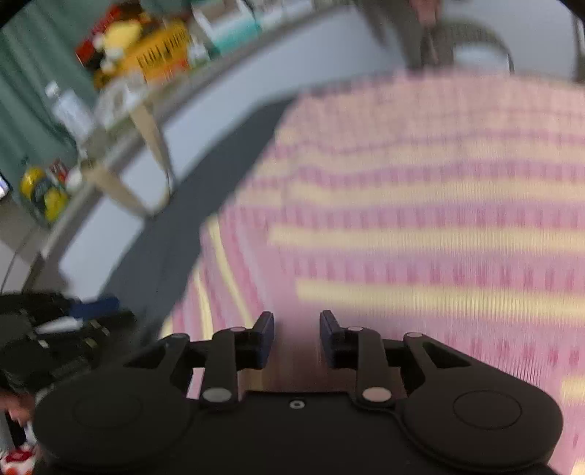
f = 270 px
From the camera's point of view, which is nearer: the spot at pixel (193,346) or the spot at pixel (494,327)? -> The spot at pixel (193,346).
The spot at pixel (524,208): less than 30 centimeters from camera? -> Yes.
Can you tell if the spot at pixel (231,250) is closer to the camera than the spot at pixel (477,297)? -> No.
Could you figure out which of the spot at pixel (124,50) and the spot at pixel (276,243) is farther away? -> The spot at pixel (124,50).
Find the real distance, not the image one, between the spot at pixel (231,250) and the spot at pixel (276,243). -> 5.3 centimeters.
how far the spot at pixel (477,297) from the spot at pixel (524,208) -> 8.7 centimeters.
